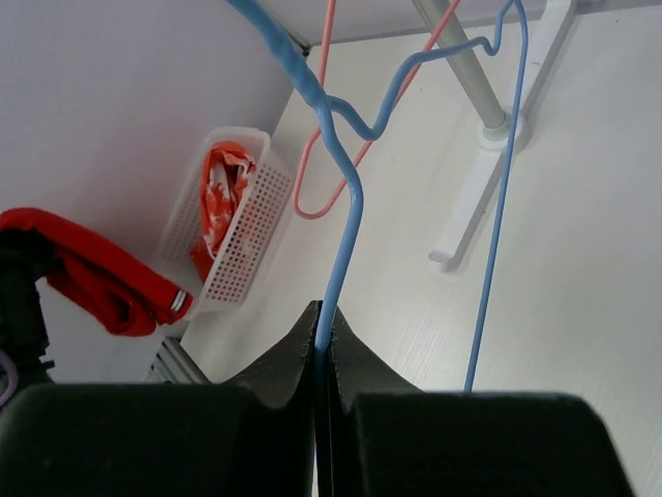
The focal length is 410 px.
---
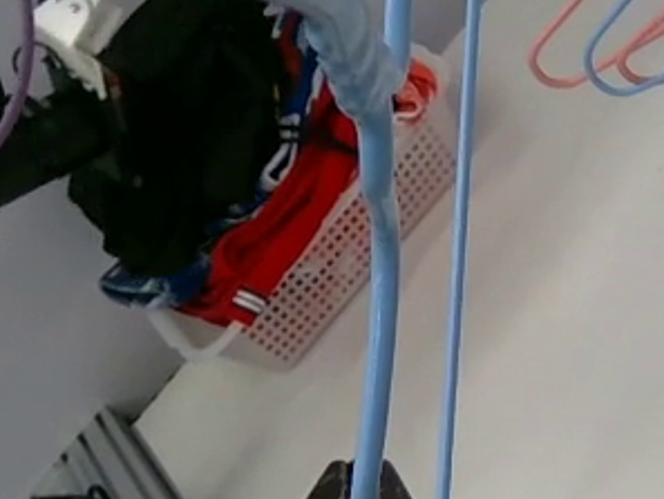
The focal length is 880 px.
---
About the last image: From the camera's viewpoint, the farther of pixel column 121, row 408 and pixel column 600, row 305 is pixel column 121, row 408.
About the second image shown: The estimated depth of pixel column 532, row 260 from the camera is 72.3 cm.
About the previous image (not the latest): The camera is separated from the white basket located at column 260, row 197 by 69.0 cm.
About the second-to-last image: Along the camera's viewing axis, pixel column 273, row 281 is 71.3 cm out.
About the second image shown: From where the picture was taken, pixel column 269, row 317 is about 77.0 cm away.
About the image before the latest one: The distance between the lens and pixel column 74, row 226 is 51.6 cm.
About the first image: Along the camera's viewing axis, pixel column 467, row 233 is 48.0 cm out.
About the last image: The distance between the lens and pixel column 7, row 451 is 96.0 cm.
